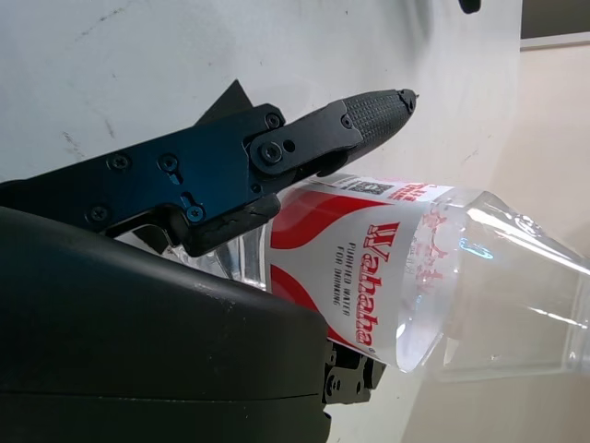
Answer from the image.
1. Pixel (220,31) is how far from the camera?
0.172 m.
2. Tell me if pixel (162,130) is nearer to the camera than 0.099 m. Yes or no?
No.
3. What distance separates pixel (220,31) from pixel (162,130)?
0.059 m.
